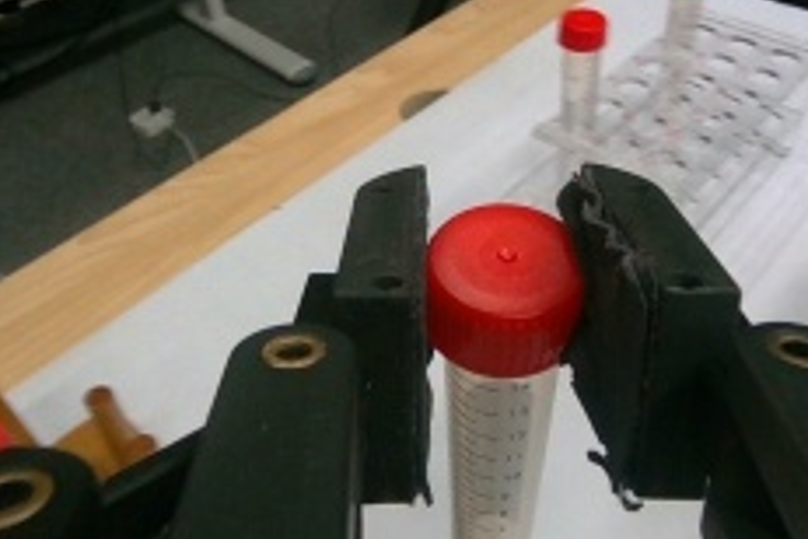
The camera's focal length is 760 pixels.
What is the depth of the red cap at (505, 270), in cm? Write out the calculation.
Real size ≈ 2.1 cm
Endpoints: (505, 204), (505, 376)
Size in the image = 376 - 204 = 172 px
Distance from the camera = focal length × real size / size in the image = 760 × 2.1 / 172 = 9.3 cm
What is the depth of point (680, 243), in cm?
8.1
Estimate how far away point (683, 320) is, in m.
0.072
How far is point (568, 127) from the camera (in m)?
0.356
